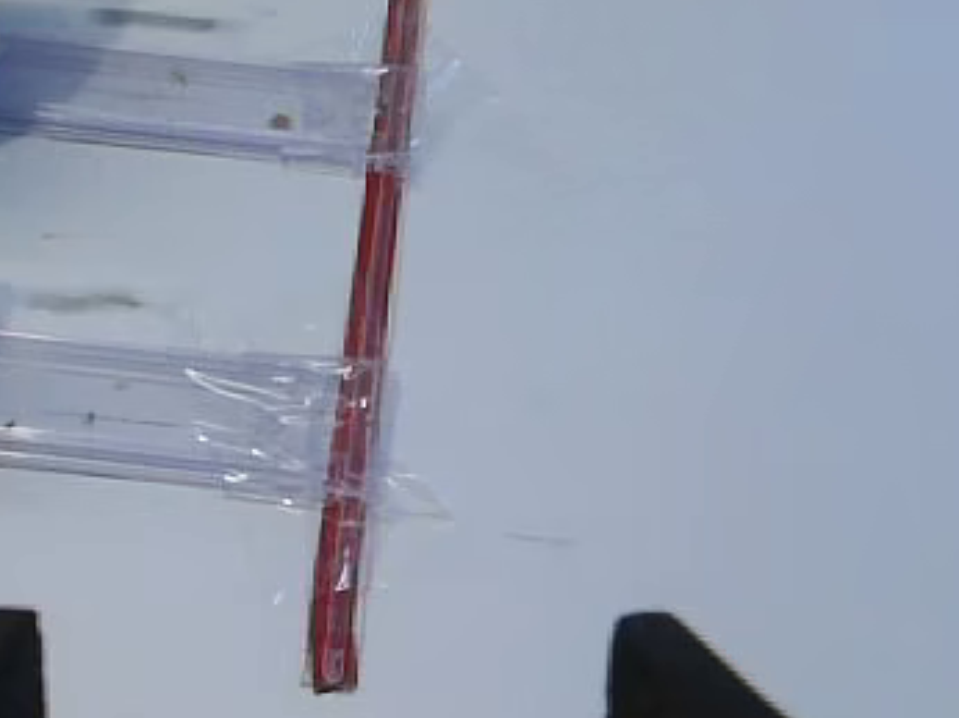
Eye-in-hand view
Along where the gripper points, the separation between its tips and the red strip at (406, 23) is 0.335 meters.
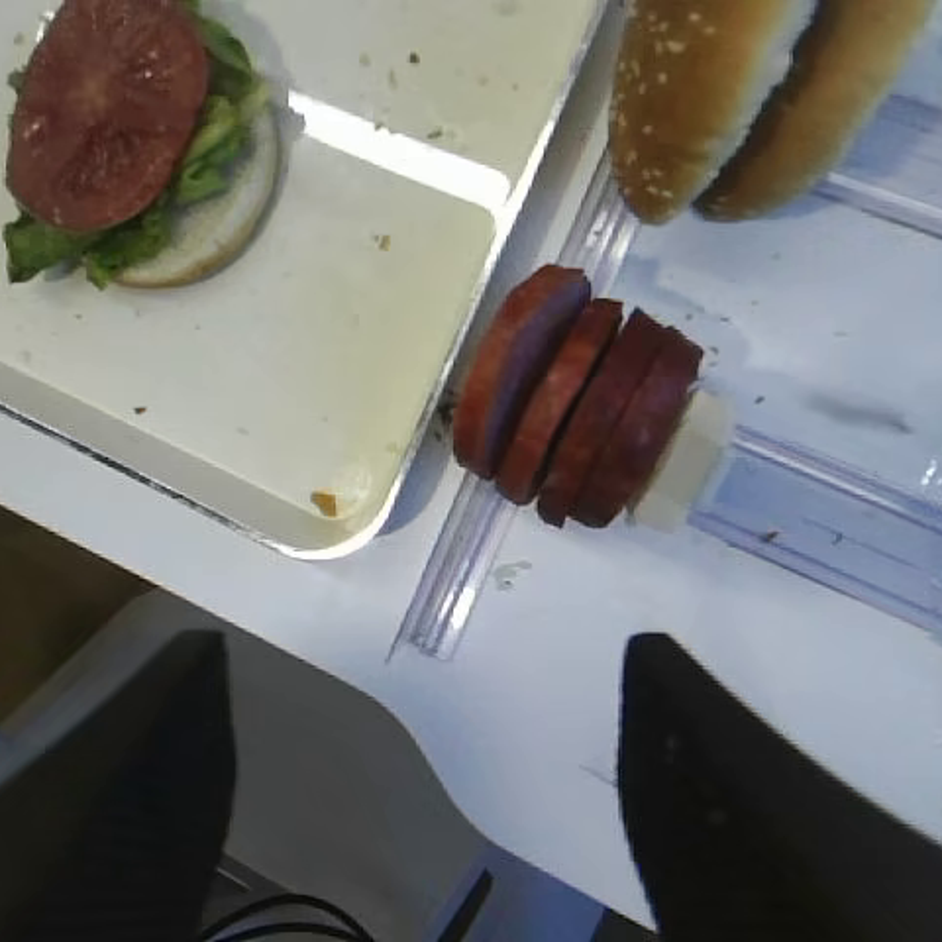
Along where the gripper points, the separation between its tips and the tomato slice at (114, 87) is 0.228 meters.
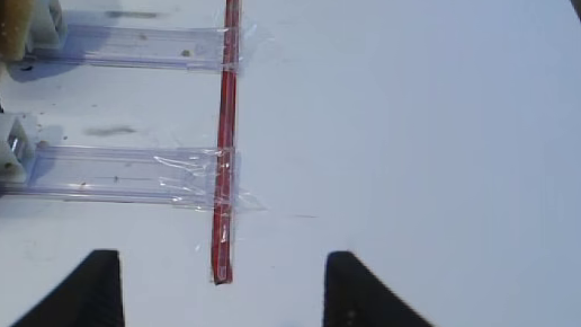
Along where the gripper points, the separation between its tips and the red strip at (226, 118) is 0.245 meters.
